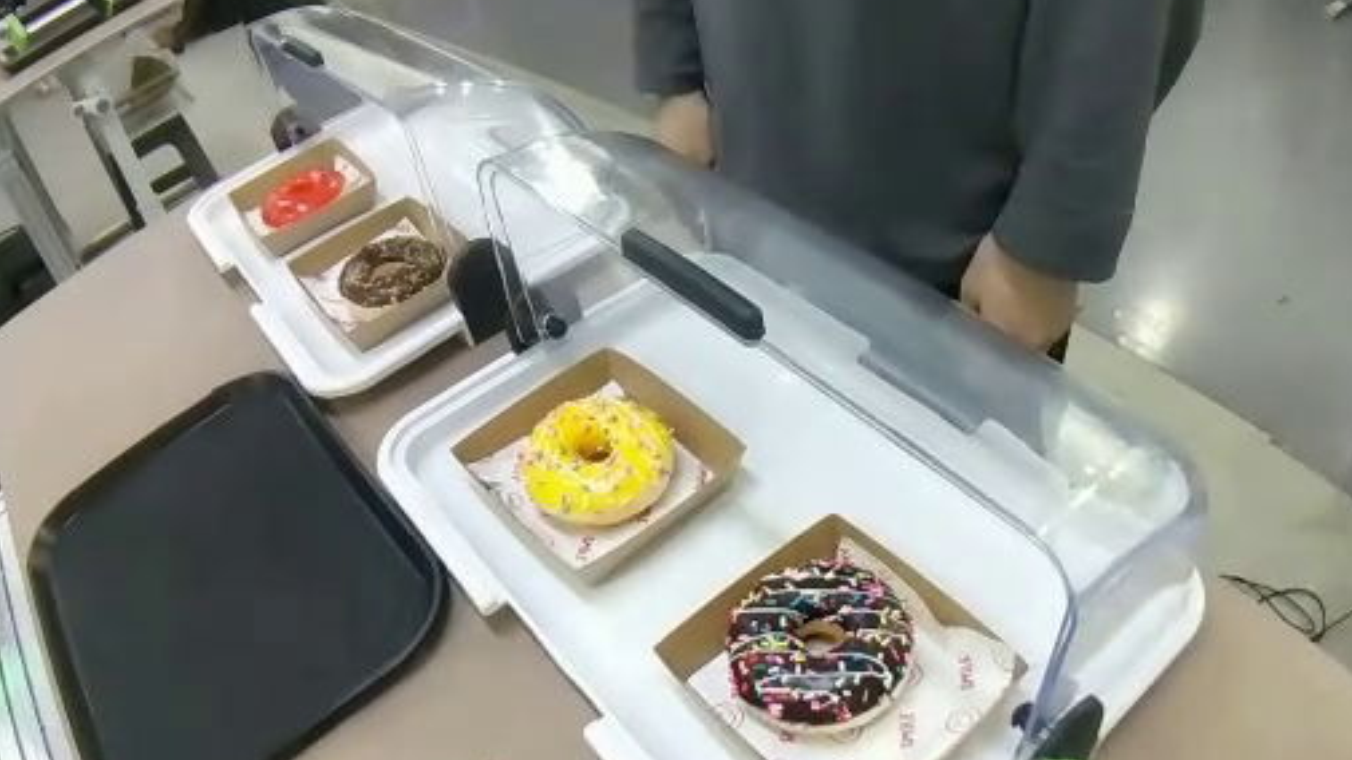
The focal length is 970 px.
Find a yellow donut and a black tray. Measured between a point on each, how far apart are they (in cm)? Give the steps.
Yellow donut: at (598, 458), depth ≈ 59.6 cm
Black tray: at (234, 590), depth ≈ 58.1 cm
Offset across the image ≈ 26.1 cm
Depth offset = 59.6 − 58.1 = 1.5 cm
Straight-line distance = √(offset across the image² + depth offset²) = √(26.1² + 1.5²) = 26.1 cm
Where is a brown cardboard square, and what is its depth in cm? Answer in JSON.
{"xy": [692, 424], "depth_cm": 59.3}
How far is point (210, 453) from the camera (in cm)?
67.2
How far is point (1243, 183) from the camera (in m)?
2.12
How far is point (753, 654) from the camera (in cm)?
46.5
